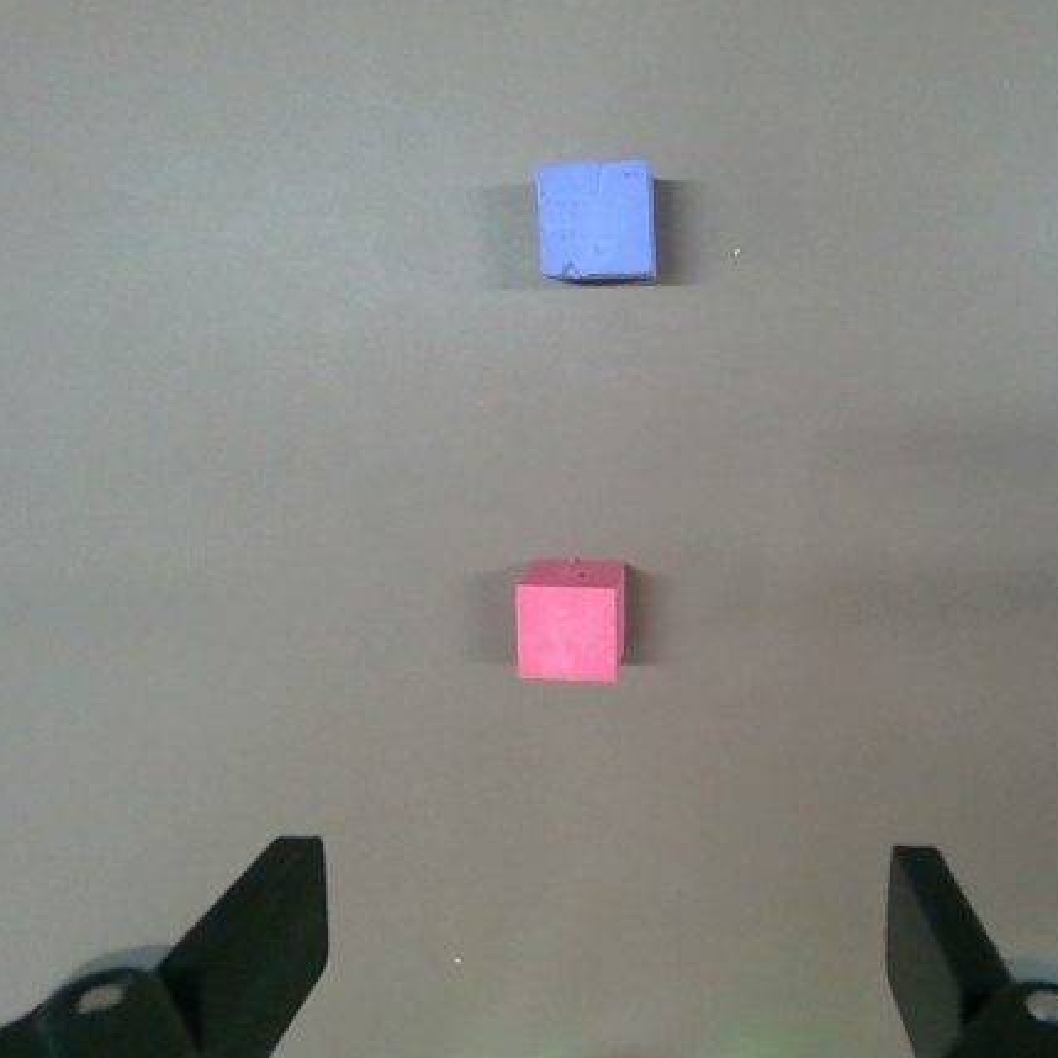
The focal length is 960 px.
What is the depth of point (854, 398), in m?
0.59
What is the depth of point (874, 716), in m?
0.64
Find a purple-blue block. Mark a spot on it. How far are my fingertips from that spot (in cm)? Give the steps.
Where the fingertips would meet: pixel (608, 899), depth ≈ 16.4 cm
Purple-blue block: pixel (598, 205), depth ≈ 51.7 cm
Forward = object depth - fingertip depth = 51.7 - 16.4 = 35.3 cm
Right of the fingertips ≈ -2.8 cm
Down from the fingertips ≈ -24.2 cm
Distance = sqrt(forward^2 + right^2 + down^2) = sqrt(35.3^2 + (-2.8)^2 + (-24.2)^2) = 42.9 cm
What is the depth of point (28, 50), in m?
0.56
